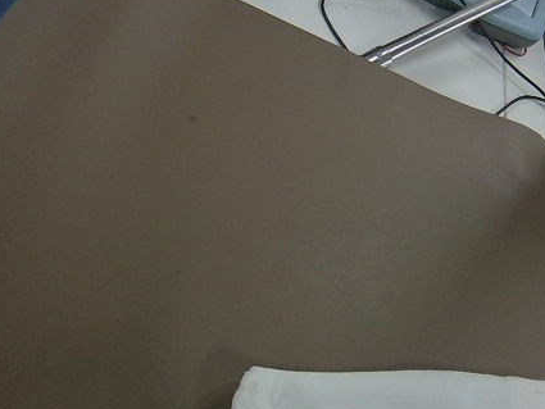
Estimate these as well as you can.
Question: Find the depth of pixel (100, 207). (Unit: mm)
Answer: 280 millimeters

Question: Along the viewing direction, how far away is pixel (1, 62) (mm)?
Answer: 305 millimeters

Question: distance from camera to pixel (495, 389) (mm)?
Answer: 303 millimeters

